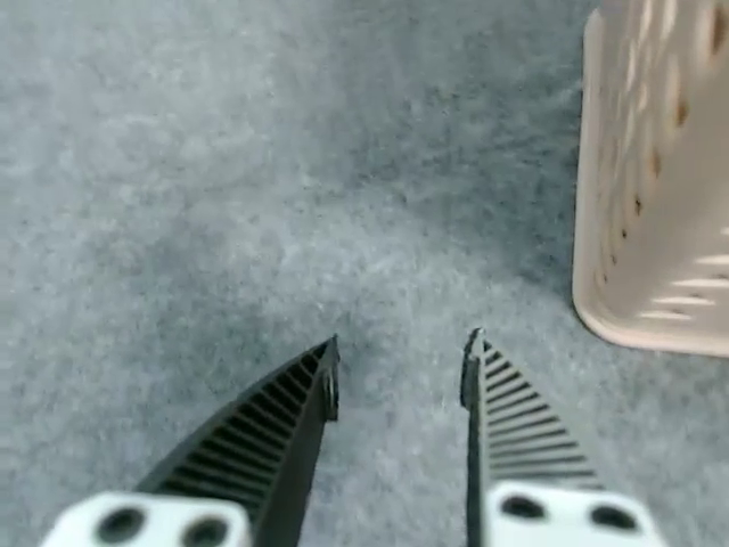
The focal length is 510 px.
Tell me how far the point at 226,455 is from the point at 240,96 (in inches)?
7.78

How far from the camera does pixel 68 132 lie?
0.271 m

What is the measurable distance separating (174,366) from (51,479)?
66mm

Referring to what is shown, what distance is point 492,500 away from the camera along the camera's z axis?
0.075m

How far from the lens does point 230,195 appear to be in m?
0.229

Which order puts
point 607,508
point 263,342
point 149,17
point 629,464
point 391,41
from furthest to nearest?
point 149,17
point 391,41
point 263,342
point 629,464
point 607,508

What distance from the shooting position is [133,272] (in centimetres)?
22.9

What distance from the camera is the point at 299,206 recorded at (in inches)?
8.54

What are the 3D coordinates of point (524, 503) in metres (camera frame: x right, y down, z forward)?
(0.024, 0.034, 0.077)

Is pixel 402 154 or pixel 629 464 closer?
pixel 629 464

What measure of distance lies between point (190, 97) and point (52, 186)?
8.4 cm

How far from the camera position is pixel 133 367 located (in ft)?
0.698

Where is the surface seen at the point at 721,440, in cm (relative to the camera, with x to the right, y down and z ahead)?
(10.4, 4.9, 14.9)

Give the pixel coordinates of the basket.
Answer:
[661,194]

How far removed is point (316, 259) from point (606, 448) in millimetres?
120

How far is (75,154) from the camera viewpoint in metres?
0.264

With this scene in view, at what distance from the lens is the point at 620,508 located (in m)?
0.074

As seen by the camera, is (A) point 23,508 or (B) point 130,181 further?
(B) point 130,181
